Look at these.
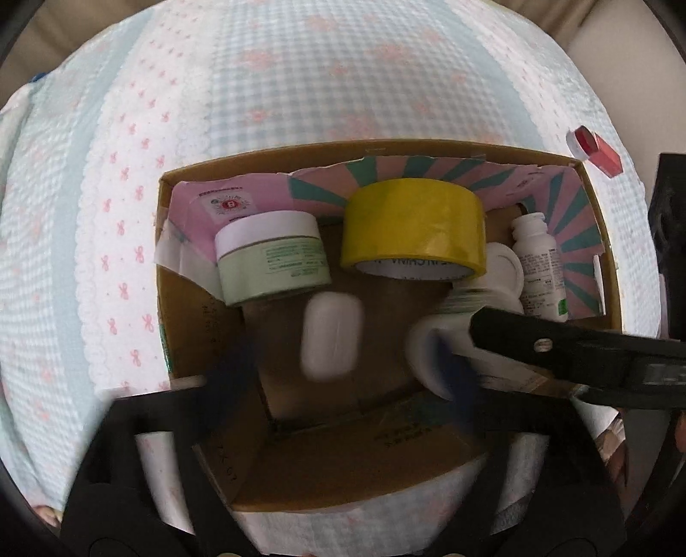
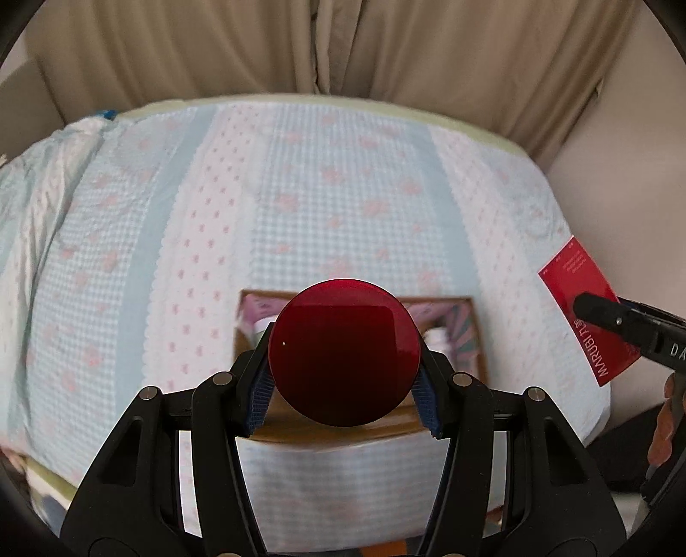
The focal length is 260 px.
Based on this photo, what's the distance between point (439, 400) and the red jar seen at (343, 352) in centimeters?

3.5 cm

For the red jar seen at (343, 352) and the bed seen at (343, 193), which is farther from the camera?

the bed

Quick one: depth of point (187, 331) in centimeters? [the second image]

36.2 cm

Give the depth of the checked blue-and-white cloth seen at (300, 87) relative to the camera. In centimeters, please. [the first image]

24.3 cm

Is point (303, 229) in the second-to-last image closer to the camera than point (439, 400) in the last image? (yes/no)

no

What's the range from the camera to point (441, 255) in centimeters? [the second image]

50.9 cm

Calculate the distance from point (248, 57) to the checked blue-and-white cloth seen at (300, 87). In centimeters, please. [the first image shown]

9.8 cm

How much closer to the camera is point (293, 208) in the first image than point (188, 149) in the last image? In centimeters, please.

37.4 cm

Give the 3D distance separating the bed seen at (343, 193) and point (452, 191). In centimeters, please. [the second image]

28.0 cm

